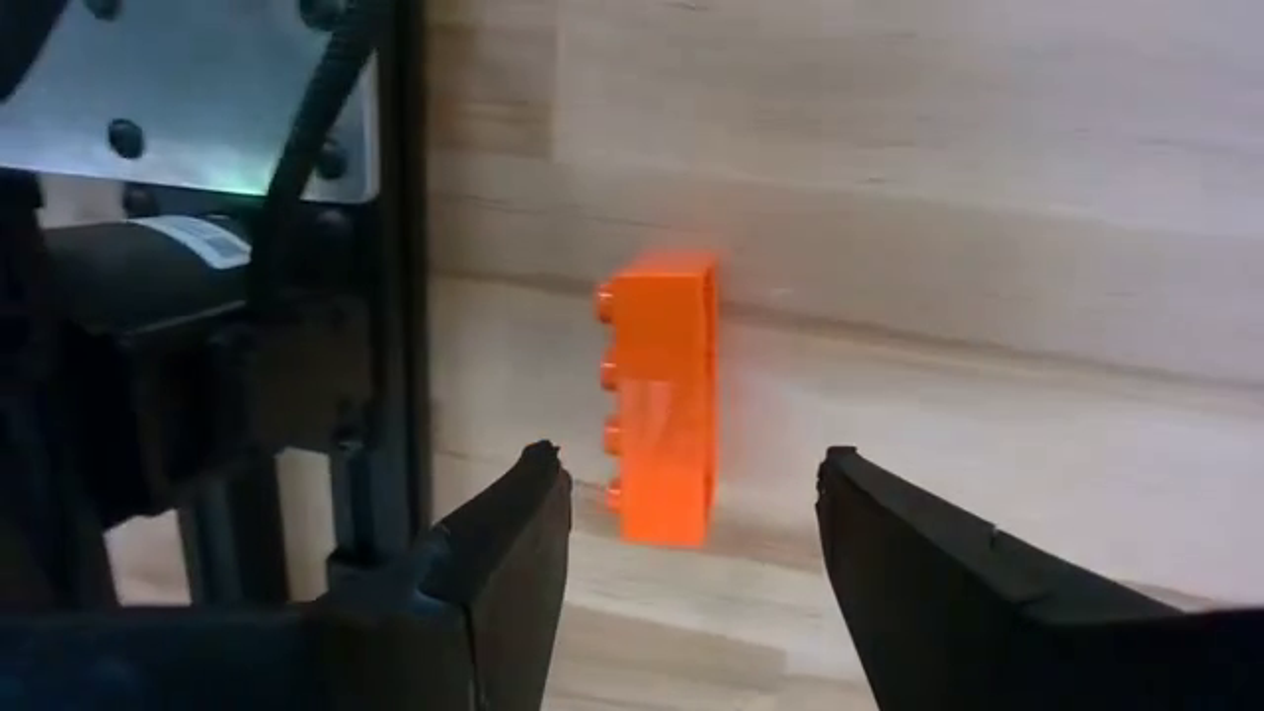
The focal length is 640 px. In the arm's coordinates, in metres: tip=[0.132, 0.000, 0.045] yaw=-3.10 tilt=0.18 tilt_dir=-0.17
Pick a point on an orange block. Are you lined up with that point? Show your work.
Orange block: at (656, 303)
Spot straight below the gripper: (709, 406)
Gap right in the picture ~ -0.012 m
Gap up in the picture ~ 0.023 m
Picture right, in the arm's axes = (cos(yaw), sin(yaw)) = (cos(-3.10), sin(-3.10)) = (-0.999, -0.042)
Picture up, in the arm's axes = (-sin(yaw), cos(yaw)) = (0.042, -0.999)
Move = gap right * picture right + gap up * picture up = -0.012 * (-0.999, -0.042) + 0.023 * (0.042, -0.999) = (0.013, -0.022) m
New position = tip + move = (0.132, 0.000) + (0.013, -0.022) = (0.145, -0.022) m
Length of the move = sqrt(0.013**2 + (-0.022)**2) = 0.026 m
Lined up (within 0.02 m)? 0.026 >= 0.02, so no
